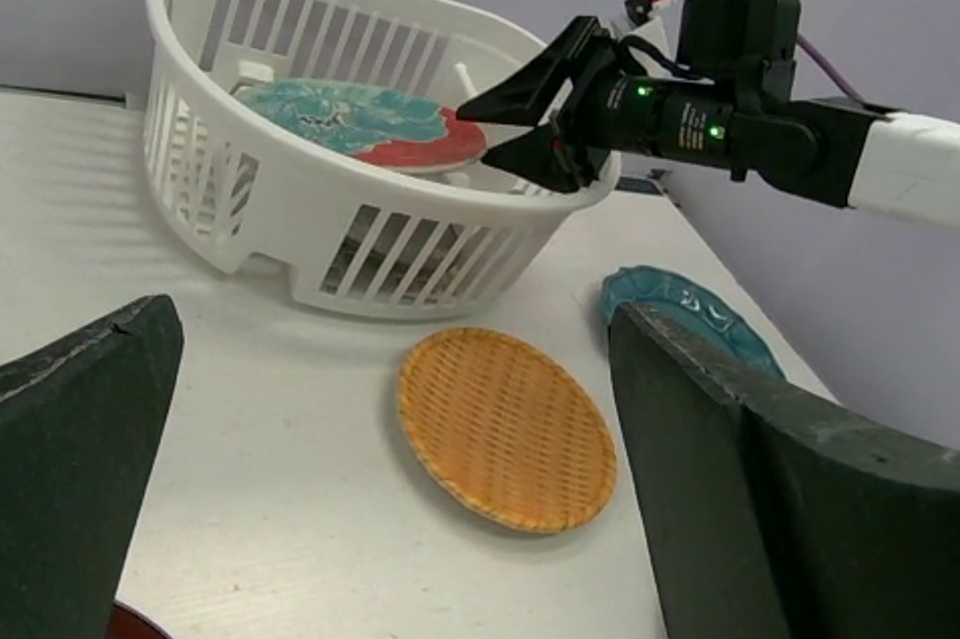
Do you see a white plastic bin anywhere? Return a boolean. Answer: True
